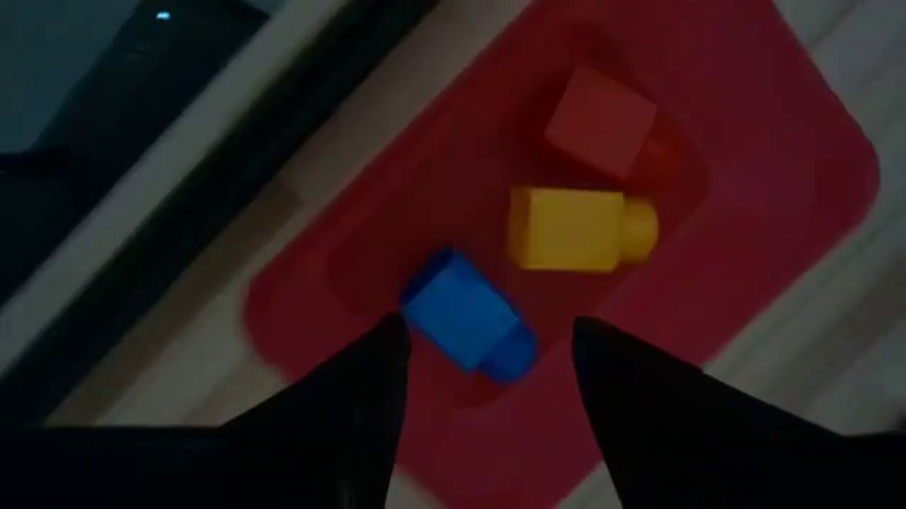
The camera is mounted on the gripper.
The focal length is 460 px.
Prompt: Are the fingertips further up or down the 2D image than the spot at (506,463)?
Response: Up.

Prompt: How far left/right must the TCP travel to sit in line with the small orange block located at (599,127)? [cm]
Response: 4.3 cm to the right.

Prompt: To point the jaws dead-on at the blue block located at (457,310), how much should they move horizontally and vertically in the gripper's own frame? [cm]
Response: 1.0 cm to the left; 2.3 cm down.

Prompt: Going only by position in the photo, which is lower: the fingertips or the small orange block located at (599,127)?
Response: The fingertips.

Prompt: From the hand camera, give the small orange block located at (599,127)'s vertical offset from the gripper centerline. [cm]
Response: 4.3 cm up.

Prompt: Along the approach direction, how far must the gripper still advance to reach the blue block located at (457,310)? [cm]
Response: 6.1 cm.

